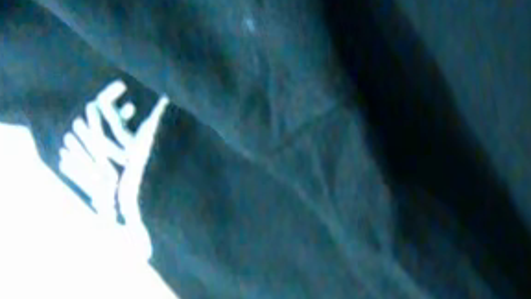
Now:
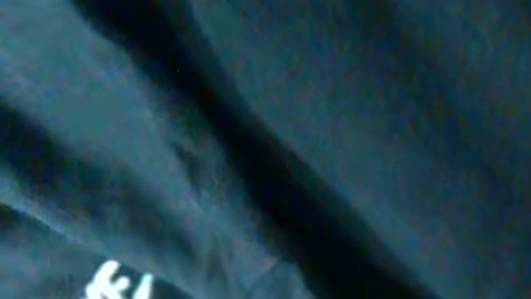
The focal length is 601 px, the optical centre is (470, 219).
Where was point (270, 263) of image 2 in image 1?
[328, 103]
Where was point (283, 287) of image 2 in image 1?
[335, 136]
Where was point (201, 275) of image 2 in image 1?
[236, 108]
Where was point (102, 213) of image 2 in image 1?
[127, 12]
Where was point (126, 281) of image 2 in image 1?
[132, 109]
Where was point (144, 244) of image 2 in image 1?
[172, 59]
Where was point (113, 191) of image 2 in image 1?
out of view
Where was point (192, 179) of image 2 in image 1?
out of view
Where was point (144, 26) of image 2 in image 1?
out of view
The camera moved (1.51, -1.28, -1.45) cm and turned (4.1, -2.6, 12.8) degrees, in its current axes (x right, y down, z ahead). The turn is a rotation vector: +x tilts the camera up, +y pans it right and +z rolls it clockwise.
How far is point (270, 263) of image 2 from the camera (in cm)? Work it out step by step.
Match in image 1: (328, 103)
Lens distortion: small
Without the rotation = (328, 103) rotated by (-4.1, 2.6, -12.8) degrees = (341, 178)
Shift in y = 178 - 263 = -85 px
Pixels from centre = 178 - 219 = -41 px
Depth = (focal length * move down - pixels from centre * move ahead) / shift = (601 * (-1.28) - (-41) * (-1.45)) / (-85) = (-769.28 - 59.45) / (-85) = -828.73 / (-85) = 9.7 cm
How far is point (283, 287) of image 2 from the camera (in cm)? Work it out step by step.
Match in image 1: (335, 136)
Lens distortion: small
Without the rotation = (335, 136) rotated by (-4.1, 2.6, -12.8) degrees = (354, 208)
Shift in y = 208 - 287 = -79 px
Pixels from centre = 208 - 219 = -11 px
Depth = (focal length * move down - pixels from centre * move ahead) / shift = (601 * (-1.28) - (-11) * (-1.45)) / (-79) = (-769.28 - 15.95) / (-79) = -785.23 / (-79) = 9.9 cm
